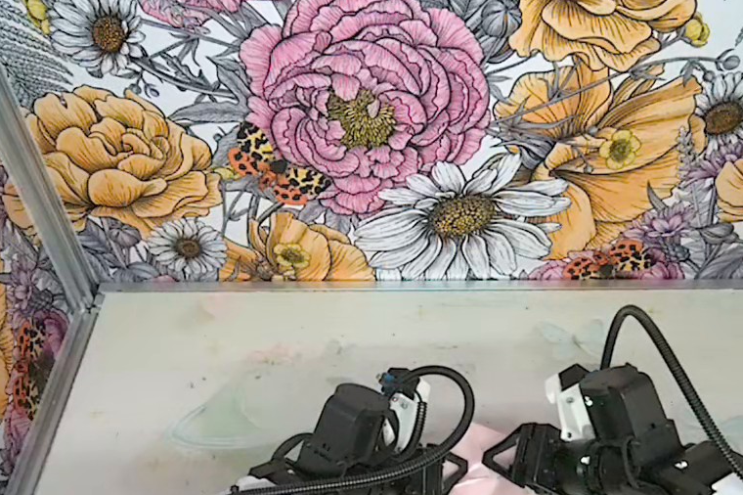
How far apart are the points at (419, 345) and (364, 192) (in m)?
0.253
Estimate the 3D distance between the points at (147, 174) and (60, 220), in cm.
16.6
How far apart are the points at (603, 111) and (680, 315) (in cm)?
37.8
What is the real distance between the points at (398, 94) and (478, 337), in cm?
40.0
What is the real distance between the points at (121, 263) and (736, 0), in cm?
99.8
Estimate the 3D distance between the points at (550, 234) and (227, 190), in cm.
52.2
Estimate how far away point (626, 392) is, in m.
0.662
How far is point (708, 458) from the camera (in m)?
0.630
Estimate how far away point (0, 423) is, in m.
1.034
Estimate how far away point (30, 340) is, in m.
1.130
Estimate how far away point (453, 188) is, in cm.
114.2
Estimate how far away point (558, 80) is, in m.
1.015
